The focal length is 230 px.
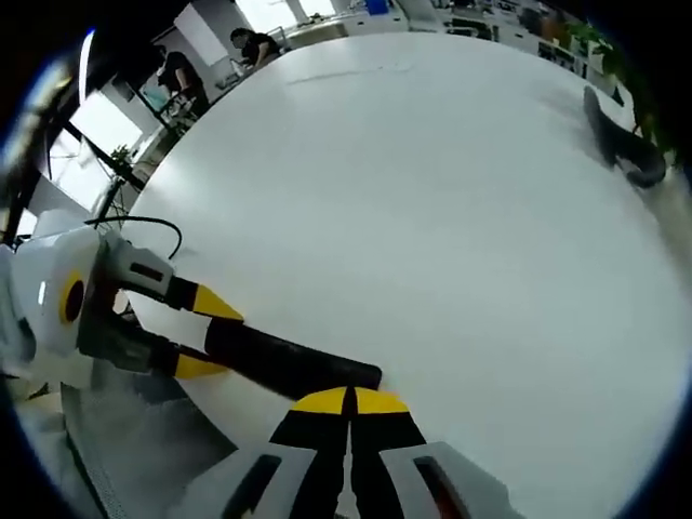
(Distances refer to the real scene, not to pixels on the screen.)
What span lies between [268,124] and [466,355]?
40.7 centimetres

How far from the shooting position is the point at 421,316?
0.141 meters

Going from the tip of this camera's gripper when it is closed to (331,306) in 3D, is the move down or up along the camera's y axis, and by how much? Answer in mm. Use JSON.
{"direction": "up", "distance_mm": 34}

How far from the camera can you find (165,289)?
0.402 ft

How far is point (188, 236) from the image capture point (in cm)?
25.4

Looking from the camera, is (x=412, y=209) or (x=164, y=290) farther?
(x=412, y=209)

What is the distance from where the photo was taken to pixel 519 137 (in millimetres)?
165

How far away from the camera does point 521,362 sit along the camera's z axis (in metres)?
0.110

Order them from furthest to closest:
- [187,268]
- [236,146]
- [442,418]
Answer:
[236,146] → [187,268] → [442,418]

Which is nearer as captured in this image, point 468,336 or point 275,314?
point 468,336

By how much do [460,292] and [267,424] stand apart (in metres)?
0.171

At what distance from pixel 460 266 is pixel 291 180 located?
18.6 cm

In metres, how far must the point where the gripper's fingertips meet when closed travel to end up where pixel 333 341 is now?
0.034

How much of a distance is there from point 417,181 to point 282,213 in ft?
0.422

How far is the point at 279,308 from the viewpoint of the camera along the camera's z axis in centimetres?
17.3

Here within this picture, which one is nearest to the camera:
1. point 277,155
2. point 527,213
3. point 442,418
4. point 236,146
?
point 442,418

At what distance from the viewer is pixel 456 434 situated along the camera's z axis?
0.352 feet

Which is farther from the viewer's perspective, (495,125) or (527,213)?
(495,125)

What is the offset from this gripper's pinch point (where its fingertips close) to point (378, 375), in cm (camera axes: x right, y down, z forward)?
(0.8, 0.5, 0.1)

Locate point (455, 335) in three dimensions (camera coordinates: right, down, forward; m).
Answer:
(0.069, 0.037, 0.131)

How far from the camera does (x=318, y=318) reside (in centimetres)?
16.1

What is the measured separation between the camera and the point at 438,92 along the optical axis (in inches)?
8.81

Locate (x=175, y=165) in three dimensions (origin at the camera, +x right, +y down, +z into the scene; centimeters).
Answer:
(-43.9, -28.4, 40.8)

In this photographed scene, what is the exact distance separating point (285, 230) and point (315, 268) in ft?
0.171

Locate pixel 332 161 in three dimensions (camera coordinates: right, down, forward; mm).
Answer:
(-16, -120, 216)

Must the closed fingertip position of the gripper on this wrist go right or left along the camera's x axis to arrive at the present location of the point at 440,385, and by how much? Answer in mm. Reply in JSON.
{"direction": "right", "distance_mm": 47}

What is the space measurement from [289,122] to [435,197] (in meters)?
0.260
